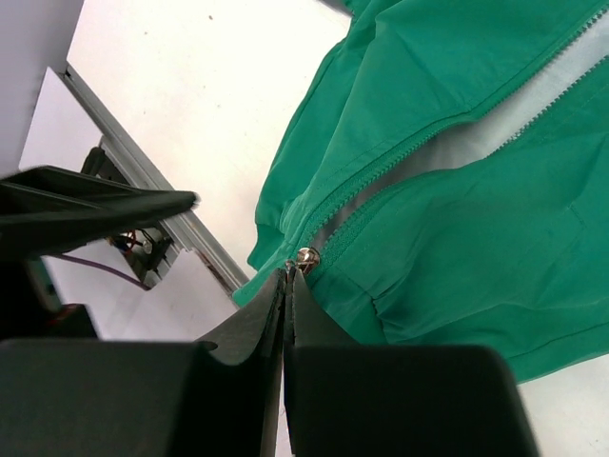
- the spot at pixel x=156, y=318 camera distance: 56 cm
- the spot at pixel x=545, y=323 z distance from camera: 27 cm
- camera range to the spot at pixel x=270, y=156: 42 cm
